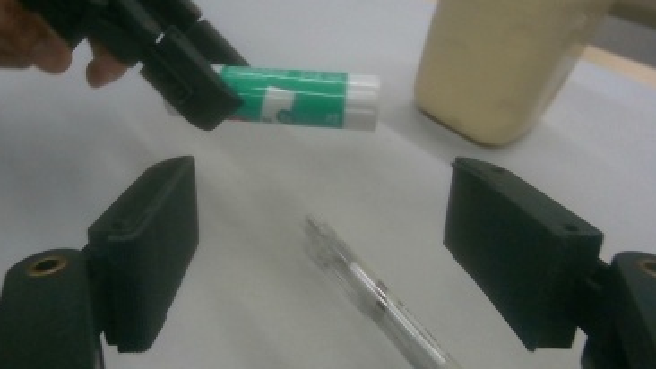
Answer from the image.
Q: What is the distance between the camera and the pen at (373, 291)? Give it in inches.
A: The estimated depth of the pen at (373, 291) from the camera is 7.5 inches.
